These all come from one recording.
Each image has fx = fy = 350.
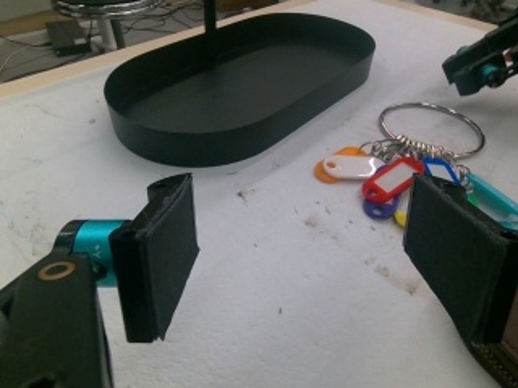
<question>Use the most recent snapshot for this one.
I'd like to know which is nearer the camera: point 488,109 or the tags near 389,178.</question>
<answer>The tags near 389,178.</answer>
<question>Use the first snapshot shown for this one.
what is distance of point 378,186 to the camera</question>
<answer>About 23.5 cm.</answer>
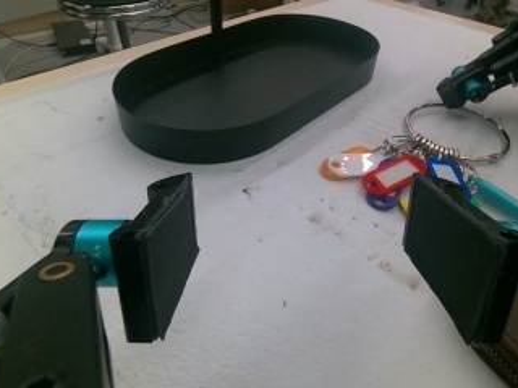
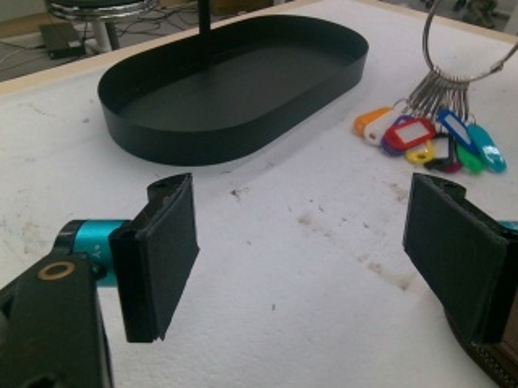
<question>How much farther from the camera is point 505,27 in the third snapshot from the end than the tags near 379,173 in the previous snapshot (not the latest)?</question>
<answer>5.5 cm.</answer>
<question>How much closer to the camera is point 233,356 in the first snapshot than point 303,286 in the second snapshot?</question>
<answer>2.7 cm.</answer>
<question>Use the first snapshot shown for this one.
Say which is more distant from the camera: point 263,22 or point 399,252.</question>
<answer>Point 263,22.</answer>
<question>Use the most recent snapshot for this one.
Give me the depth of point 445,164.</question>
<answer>About 26.0 cm.</answer>
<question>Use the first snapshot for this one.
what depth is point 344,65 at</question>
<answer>About 39.1 cm.</answer>
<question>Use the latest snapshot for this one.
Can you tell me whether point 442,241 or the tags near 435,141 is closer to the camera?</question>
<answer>Point 442,241.</answer>
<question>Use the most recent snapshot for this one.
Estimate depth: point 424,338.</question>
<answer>About 16.9 cm.</answer>
